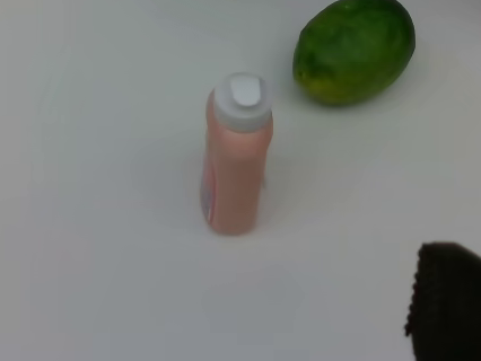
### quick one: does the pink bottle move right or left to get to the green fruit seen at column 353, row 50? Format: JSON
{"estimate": "right"}

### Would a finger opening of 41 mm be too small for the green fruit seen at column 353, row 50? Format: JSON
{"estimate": true}

